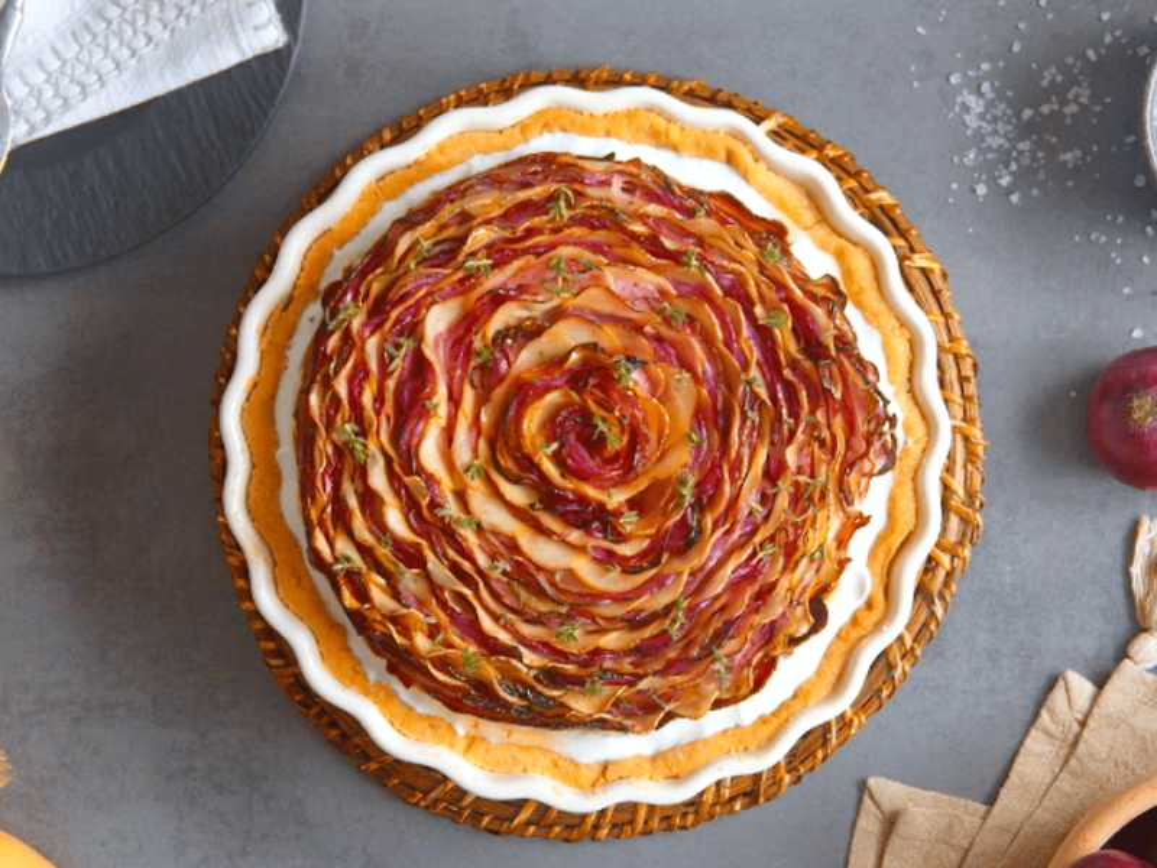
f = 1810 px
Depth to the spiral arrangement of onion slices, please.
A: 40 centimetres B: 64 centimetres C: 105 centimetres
B
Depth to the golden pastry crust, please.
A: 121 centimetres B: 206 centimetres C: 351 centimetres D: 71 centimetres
D
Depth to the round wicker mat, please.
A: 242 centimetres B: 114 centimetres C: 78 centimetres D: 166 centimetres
C
